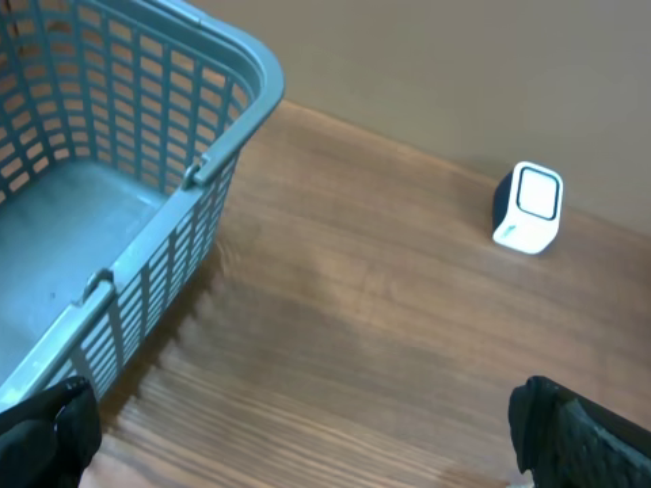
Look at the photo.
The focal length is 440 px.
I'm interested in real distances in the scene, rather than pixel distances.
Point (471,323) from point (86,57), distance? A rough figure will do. 59 centimetres.
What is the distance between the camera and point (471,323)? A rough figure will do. 63 centimetres.
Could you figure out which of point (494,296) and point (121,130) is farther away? Point (494,296).
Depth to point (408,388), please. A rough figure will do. 55 centimetres.
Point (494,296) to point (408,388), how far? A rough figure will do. 22 centimetres.
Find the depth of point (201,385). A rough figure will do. 49 centimetres.
